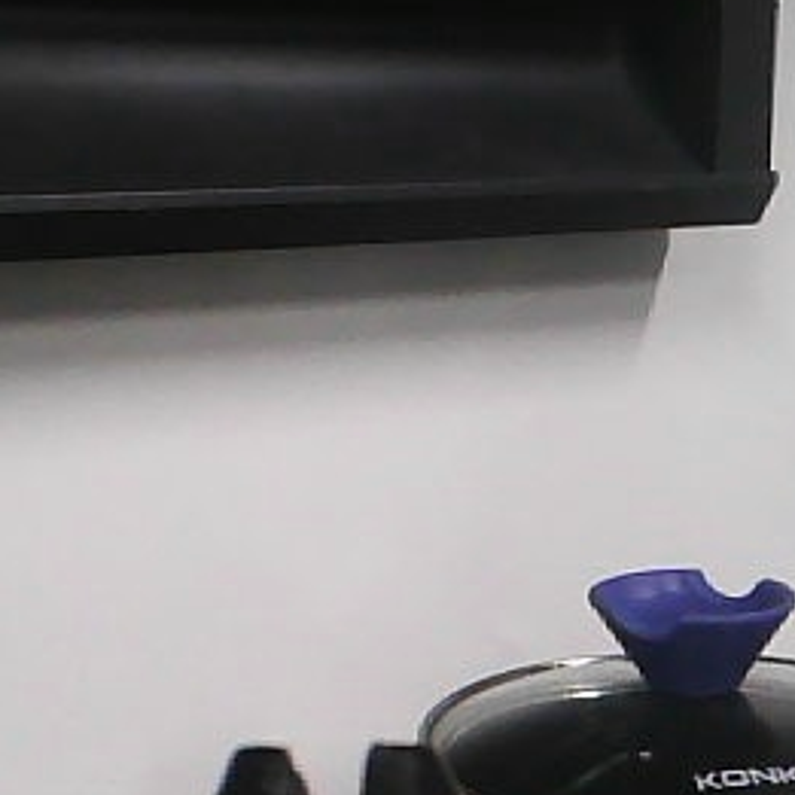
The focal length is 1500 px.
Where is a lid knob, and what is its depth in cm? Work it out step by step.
Pixel: (689, 638)
Opposite edges: (604, 621), (767, 641)
Size in the image = √((767 − 604)² + (641 − 621)²) = 164 px
True size ≈ 4.8 cm
Distance from the camera = focal length × true size / size in the image = 1500 × 4.8 / 164 = 43.9 cm
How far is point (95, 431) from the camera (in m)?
0.621
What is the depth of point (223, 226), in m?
0.572
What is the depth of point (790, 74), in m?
0.761
